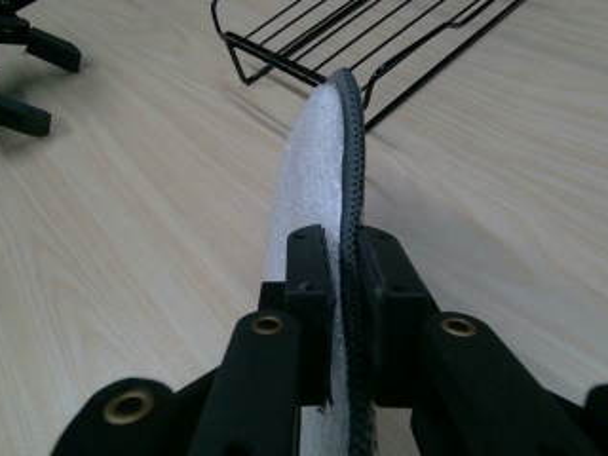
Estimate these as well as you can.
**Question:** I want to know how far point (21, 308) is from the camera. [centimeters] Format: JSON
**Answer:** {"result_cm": 23.2}

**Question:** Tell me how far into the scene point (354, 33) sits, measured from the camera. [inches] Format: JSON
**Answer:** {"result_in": 12.5}

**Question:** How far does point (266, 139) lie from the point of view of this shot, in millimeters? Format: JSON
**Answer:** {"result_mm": 271}

